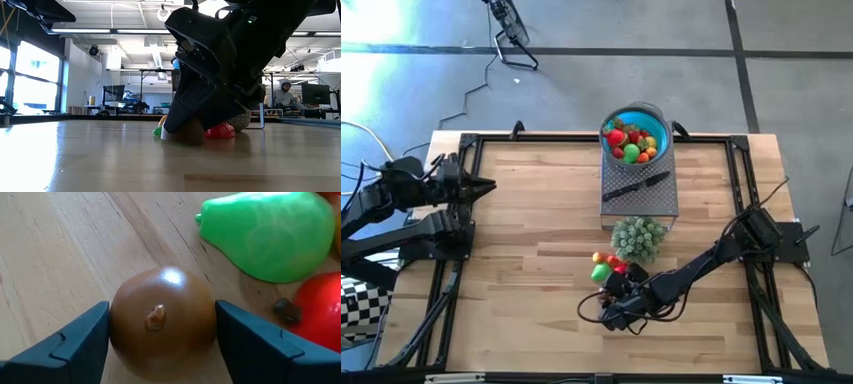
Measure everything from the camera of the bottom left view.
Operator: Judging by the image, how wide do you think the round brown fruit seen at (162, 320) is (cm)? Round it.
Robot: roughly 4cm
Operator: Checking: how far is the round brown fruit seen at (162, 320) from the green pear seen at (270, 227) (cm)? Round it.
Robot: Around 6cm.
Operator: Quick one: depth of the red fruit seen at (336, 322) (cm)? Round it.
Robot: It's roughly 8cm from the lens.
